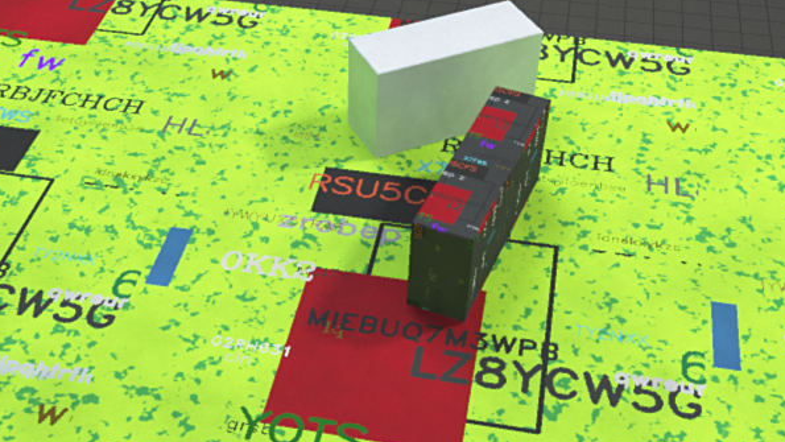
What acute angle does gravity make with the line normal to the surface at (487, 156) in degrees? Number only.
0
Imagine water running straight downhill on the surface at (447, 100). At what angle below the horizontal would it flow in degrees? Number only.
90
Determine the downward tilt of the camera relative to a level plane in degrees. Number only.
41
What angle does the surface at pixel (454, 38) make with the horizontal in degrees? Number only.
0
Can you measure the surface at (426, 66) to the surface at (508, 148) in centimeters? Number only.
8.7
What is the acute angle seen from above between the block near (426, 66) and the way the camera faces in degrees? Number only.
62
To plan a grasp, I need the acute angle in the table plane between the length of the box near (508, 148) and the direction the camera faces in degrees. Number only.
21
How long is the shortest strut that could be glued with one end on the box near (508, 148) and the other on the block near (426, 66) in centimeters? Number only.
3.3
